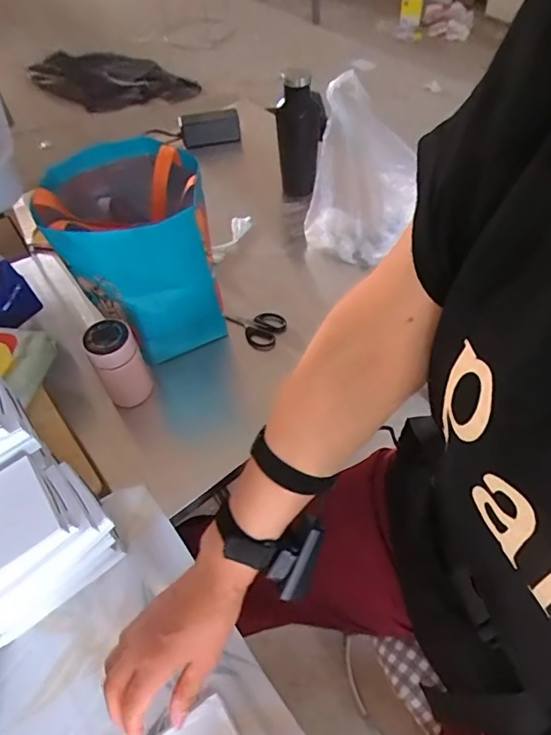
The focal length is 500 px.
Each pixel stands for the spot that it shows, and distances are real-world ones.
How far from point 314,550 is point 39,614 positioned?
0.298 meters

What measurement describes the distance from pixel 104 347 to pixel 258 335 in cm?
24.9

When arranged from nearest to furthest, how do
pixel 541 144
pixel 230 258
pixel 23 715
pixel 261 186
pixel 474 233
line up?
pixel 541 144, pixel 474 233, pixel 23 715, pixel 230 258, pixel 261 186

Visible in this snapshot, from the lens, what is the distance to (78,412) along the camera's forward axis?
789 mm

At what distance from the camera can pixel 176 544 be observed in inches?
22.65

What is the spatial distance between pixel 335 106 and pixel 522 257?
27.14 inches

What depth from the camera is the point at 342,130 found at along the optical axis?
2.728 ft

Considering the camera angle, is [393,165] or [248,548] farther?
[393,165]

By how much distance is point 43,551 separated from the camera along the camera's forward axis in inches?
17.52

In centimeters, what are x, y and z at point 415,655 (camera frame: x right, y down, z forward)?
(15.2, 31.3, 54.7)

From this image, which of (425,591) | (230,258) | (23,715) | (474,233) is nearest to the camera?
(474,233)

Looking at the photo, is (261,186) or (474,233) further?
(261,186)

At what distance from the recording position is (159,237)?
0.609 meters

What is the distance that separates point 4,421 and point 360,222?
631 mm

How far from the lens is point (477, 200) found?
0.815 feet

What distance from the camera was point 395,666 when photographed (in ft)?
1.808

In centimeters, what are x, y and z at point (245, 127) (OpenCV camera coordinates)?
(-7.1, -57.0, 119.6)

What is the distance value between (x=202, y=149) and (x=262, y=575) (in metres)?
0.999

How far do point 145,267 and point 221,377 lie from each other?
0.287 m

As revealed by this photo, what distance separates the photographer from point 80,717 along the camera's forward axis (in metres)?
0.473

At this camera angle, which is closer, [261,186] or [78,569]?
[78,569]

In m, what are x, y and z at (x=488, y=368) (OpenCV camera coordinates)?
(0.108, 0.001, 0.255)

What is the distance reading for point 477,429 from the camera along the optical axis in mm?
260
